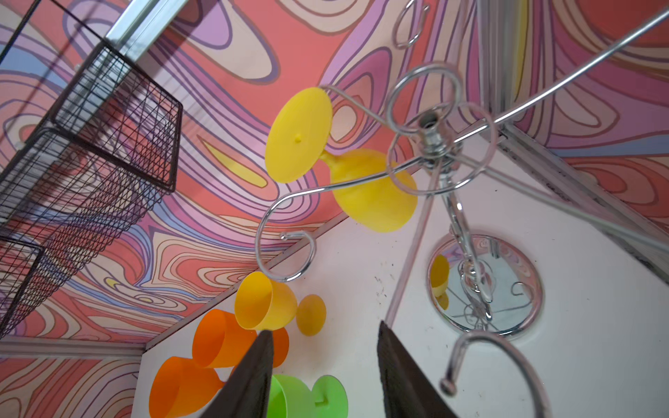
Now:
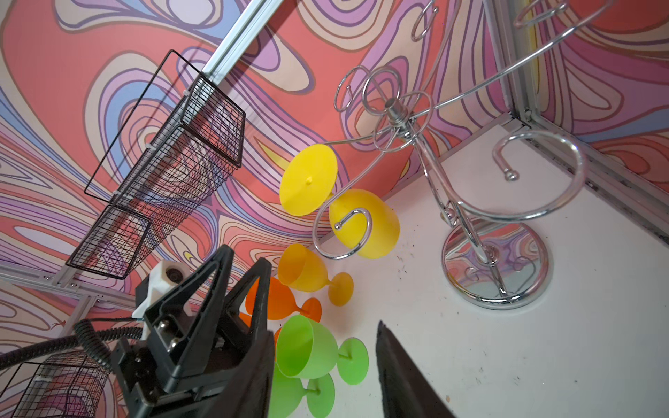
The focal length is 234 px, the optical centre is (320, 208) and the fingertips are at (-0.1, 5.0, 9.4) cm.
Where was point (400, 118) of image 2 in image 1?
[442, 146]
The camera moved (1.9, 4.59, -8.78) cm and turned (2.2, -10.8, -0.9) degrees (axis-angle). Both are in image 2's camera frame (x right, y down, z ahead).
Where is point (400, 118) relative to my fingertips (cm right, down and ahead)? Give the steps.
Same point in image 1: (442, 146)
Lens distortion: small
Corrected for the turn = (442, 146) rotated by (-2.2, 10.8, 0.9) degrees = (504, 151)
Parallax in x = 504 - 400 = 104 px
Pixels from centre = 504 - 320 = 184 px
Depth = (focal length · move right - pixels from centre · move ahead) / parallax = (234 · 1.9 - 184 · (-8.78)) / 104 = (444.6 - (-1615.52)) / 104 = 2060.12 / 104 = 19.8 cm
Right of the camera ≈ 6.8 cm
Down from the camera ≈ -7.2 cm
Offset = (right, down, depth) - fingertips = (6.8, -7.2, 19.8) - (-0.1, 5.0, 9.4) = (6.9, -12.2, 10.4) cm
Would closing now pinch that exact spot? no
